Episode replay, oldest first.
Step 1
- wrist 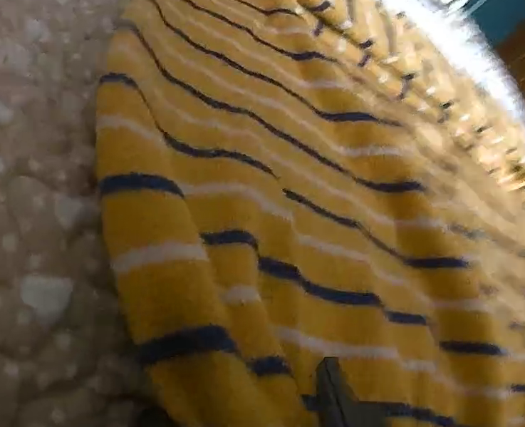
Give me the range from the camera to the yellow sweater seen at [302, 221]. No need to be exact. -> about 168 mm
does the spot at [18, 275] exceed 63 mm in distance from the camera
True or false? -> true
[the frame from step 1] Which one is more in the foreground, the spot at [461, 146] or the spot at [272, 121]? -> the spot at [272, 121]
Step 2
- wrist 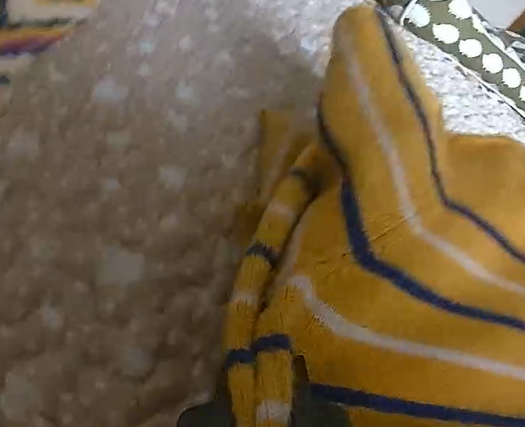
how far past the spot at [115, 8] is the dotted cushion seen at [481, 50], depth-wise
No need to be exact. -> about 353 mm
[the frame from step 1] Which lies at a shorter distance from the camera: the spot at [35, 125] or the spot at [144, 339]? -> the spot at [144, 339]
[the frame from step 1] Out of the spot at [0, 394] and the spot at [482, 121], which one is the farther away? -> the spot at [482, 121]
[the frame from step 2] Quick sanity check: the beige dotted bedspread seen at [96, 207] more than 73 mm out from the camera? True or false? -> true
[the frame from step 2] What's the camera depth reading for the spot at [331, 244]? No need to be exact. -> about 140 mm
